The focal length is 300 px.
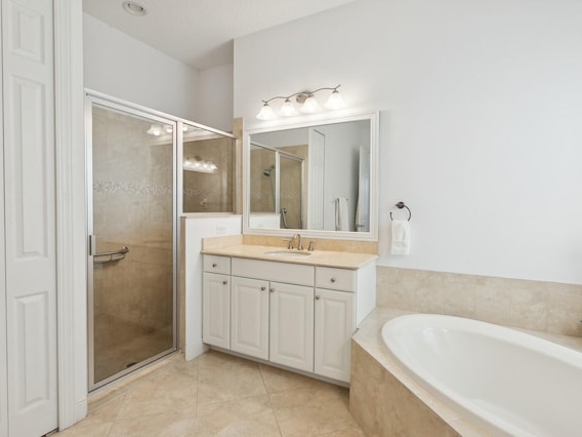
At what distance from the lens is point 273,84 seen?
2.77 meters

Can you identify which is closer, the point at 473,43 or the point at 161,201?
the point at 473,43

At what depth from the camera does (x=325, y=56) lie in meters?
2.50

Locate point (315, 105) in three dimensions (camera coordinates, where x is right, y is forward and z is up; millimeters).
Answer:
(207, 2510, 958)

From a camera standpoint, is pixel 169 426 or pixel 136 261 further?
pixel 136 261

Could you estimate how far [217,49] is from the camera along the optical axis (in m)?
3.11

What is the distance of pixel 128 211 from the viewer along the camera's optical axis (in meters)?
2.21

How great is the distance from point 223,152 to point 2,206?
1.67 meters

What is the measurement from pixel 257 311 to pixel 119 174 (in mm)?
1387

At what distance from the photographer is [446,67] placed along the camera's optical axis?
204 centimetres

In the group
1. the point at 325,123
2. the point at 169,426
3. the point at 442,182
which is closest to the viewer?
the point at 169,426

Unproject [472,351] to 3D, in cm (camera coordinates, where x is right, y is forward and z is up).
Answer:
(110, 174, -80)

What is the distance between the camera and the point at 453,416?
1.11 m

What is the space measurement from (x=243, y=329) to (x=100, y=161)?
155 centimetres

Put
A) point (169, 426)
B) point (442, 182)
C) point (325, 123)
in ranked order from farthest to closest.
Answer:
1. point (325, 123)
2. point (442, 182)
3. point (169, 426)

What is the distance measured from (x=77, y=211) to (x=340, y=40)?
2.26 m

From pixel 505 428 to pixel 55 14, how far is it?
9.13 ft

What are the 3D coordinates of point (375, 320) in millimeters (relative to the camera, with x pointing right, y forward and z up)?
(583, 2017, -700)

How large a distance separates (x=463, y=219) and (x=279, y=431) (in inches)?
69.6

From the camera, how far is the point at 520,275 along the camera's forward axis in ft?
6.09

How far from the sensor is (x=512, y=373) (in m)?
1.59

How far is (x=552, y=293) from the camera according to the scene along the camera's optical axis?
1777mm
